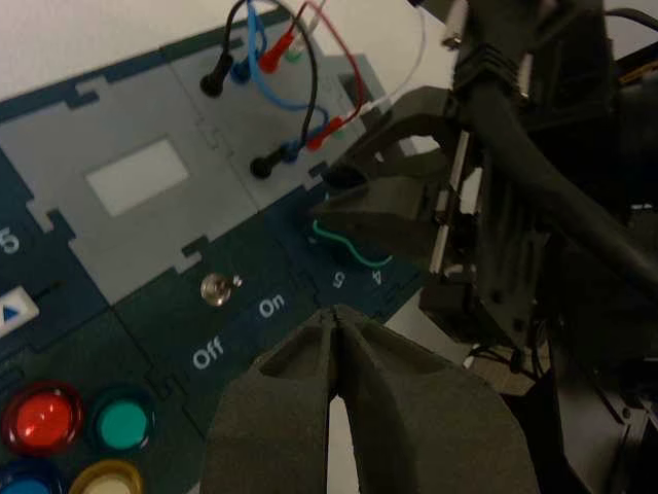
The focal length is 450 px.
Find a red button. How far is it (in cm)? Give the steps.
Location: (40, 424)
Edge pixels: (41, 382), (41, 455)
Span in the image = 455 - 382 = 73 px
Actual span ≈ 3.1 cm
Depth = focal length * actual span / span in the image = 450 * 3.1 / 73 = 19.1 cm
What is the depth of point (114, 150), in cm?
23.3
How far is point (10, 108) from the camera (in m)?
0.211
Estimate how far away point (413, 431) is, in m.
0.071
